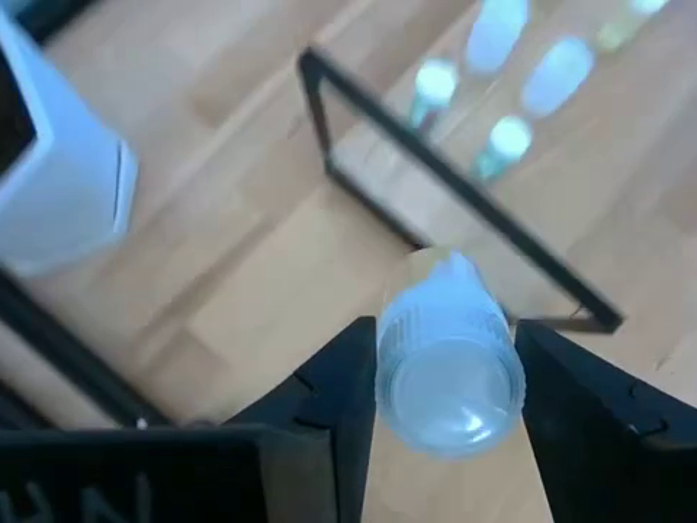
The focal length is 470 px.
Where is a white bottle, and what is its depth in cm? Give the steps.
Location: (564, 70)
Edges: (525, 108), (587, 45)
Apparent size = √((587 - 525)² + (108 - 45)²) = 88 px
Real size ≈ 6.3 cm
Depth = focal length × real size / apparent size = 470 × 6.3 / 88 = 33.6 cm
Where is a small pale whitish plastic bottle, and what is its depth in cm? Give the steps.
Location: (498, 26)
Edges: (473, 25), (514, 43)
Apparent size = √((514 - 473)² + (43 - 25)²) = 45 px
Real size ≈ 3.3 cm
Depth = focal length × real size / apparent size = 470 × 3.3 / 45 = 34.5 cm
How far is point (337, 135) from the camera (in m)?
0.403
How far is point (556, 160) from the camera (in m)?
0.377
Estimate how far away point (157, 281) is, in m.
0.371
